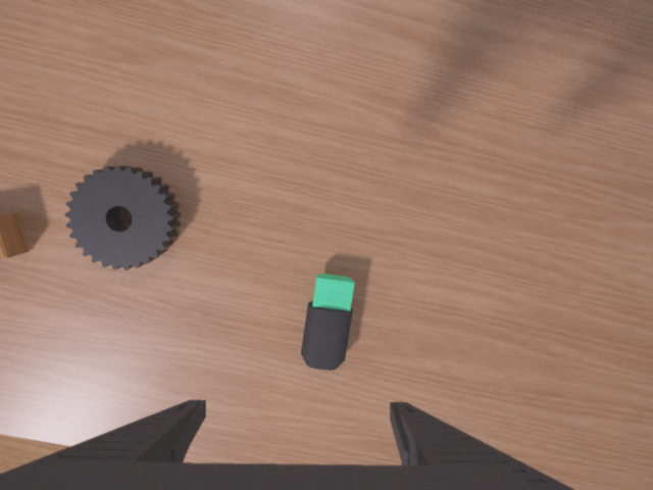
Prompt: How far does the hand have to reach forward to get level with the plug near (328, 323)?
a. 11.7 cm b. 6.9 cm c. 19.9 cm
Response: a

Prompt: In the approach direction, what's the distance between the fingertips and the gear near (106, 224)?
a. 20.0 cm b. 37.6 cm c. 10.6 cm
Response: c

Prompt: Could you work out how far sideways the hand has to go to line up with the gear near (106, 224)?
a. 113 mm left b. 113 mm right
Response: a

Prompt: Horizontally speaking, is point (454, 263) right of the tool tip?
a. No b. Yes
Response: b

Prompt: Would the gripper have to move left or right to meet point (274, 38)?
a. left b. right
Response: a

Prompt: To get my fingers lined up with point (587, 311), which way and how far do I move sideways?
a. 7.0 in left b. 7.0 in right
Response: b

